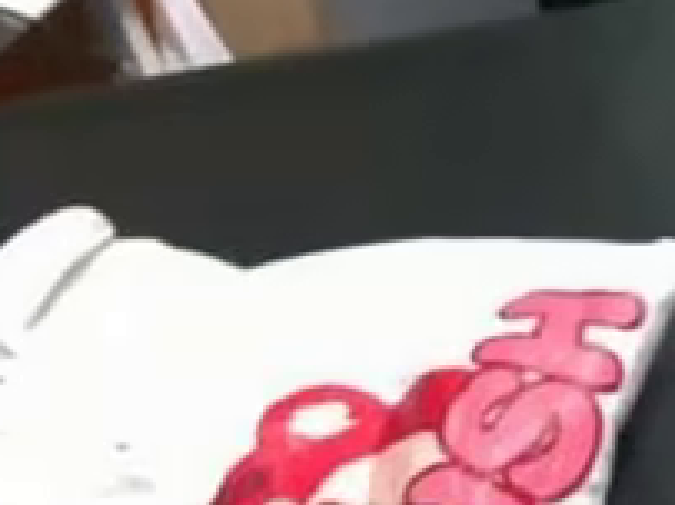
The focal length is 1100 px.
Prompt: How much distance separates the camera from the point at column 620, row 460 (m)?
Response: about 0.28 m

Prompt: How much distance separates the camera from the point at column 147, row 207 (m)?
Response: about 0.51 m

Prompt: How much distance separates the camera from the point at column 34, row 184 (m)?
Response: about 0.58 m

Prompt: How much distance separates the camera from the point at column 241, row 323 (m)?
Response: about 0.33 m

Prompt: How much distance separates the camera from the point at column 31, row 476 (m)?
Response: about 0.30 m

